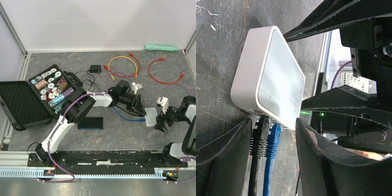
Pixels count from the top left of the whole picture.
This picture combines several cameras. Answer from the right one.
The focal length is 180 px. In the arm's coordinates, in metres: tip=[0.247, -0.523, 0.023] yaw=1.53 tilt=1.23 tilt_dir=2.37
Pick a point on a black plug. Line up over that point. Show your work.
Black plug: pixel (260, 136)
Going straight down, the gripper lands at: (266, 120)
Gap right in the picture: about -0.004 m
Gap up in the picture: about -0.014 m
Picture right, in the arm's axes = (cos(yaw), sin(yaw)) = (cos(1.53), sin(1.53)) = (0.041, 0.999)
Picture up, in the arm's axes = (-sin(yaw), cos(yaw)) = (-0.999, 0.041)
Move = gap right * picture right + gap up * picture up = -0.004 * (0.041, 0.999) + (-0.014) * (-0.999, 0.041) = (0.014, -0.005) m
Goal = tip + move = (0.247, -0.523) + (0.014, -0.005) = (0.261, -0.528) m
Distance to move = sqrt(0.014^2 + (-0.005)^2) = 0.015 m
Already lined up (within 0.02 m)? 0.015 < 0.02, so yes
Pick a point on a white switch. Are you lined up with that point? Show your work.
White switch: pixel (272, 77)
Going straight down, the gripper lands at: (266, 120)
Gap right in the picture: about -0.003 m
Gap up in the picture: about 0.036 m
Picture right, in the arm's axes = (cos(yaw), sin(yaw)) = (cos(1.53), sin(1.53)) = (0.041, 0.999)
Picture up, in the arm's axes = (-sin(yaw), cos(yaw)) = (-0.999, 0.041)
Move = gap right * picture right + gap up * picture up = -0.003 * (0.041, 0.999) + 0.036 * (-0.999, 0.041) = (-0.036, -0.002) m
Goal = tip + move = (0.247, -0.523) + (-0.036, -0.002) = (0.211, -0.525) m
Distance to move = sqrt((-0.036)^2 + (-0.002)^2) = 0.036 m
Lined up (within 0.02 m)? 0.036 >= 0.02, so no
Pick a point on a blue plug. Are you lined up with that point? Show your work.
Blue plug: pixel (273, 141)
Going straight down, the gripper lands at: (266, 120)
Gap right in the picture: about 0.015 m
Gap up in the picture: about -0.023 m
Picture right, in the arm's axes = (cos(yaw), sin(yaw)) = (cos(1.53), sin(1.53)) = (0.041, 0.999)
Picture up, in the arm's axes = (-sin(yaw), cos(yaw)) = (-0.999, 0.041)
Move = gap right * picture right + gap up * picture up = 0.015 * (0.041, 0.999) + (-0.023) * (-0.999, 0.041) = (0.024, 0.014) m
Goal = tip + move = (0.247, -0.523) + (0.024, 0.014) = (0.271, -0.509) m
Distance to move = sqrt(0.024^2 + 0.014^2) = 0.028 m
Lined up (within 0.02 m)? 0.028 >= 0.02, so no
